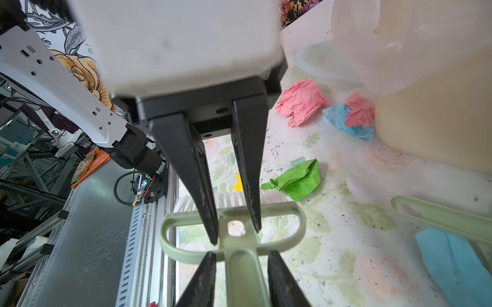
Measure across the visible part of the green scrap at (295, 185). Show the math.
Actual span ≈ 5.2 cm
Edges: (286, 170), (302, 198)
Span in pixels = √((302 − 286)² + (198 − 170)²) = 32 px
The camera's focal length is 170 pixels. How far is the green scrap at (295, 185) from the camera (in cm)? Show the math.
Depth = focal length × actual span / span in pixels = 170 × 5.2 / 32 = 27.6 cm
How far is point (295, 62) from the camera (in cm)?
45.8
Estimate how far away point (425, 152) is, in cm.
20.6
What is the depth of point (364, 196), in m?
0.230
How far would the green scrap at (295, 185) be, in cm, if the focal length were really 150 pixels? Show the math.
Depth = focal length × actual span / span in pixels = 150 × 5.2 / 32 = 24.4 cm
